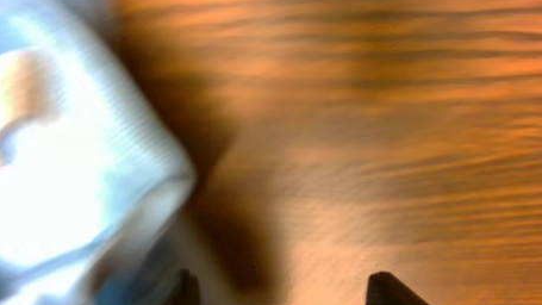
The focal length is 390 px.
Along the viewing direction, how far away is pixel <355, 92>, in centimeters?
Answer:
13.3 cm
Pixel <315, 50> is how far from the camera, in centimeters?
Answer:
13.0 cm
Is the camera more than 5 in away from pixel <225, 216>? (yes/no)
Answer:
yes
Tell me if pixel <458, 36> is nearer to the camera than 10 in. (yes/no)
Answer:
yes
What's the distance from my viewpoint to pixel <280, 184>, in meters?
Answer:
0.151 m
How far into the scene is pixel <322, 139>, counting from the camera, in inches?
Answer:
5.6 in
